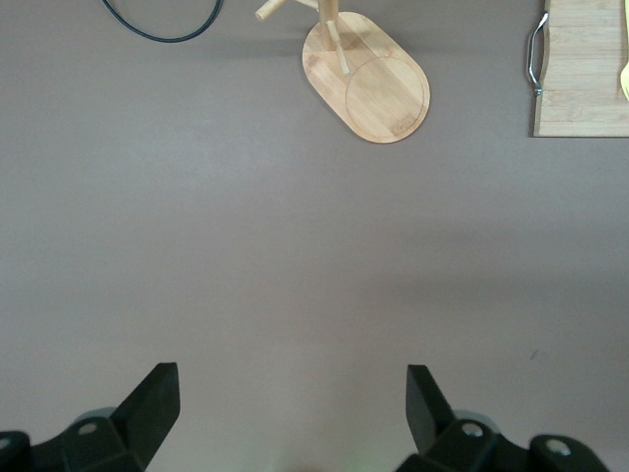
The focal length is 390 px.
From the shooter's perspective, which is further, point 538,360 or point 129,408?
point 538,360

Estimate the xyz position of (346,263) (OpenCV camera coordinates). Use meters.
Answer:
(0.054, 0.047, 0.644)

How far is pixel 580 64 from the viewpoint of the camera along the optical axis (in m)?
0.57

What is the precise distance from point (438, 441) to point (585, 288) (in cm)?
66.9

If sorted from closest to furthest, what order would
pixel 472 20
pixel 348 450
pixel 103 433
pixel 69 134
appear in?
pixel 103 433
pixel 472 20
pixel 69 134
pixel 348 450

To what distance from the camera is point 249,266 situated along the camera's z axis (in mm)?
654

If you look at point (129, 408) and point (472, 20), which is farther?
point (472, 20)

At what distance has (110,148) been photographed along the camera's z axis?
0.64m

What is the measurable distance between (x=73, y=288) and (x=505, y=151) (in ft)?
2.50

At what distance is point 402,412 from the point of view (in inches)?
26.55

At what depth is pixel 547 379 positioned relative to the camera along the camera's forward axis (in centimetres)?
65.2

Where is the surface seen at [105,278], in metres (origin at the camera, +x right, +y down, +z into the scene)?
(-0.364, 0.075, 0.671)

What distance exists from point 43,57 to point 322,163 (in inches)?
18.99

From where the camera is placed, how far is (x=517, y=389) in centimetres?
65.7

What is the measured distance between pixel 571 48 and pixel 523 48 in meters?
0.06

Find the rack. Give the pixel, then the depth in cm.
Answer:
(367,78), 59.4 cm

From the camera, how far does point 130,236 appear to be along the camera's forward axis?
2.160ft

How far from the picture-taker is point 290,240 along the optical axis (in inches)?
25.36
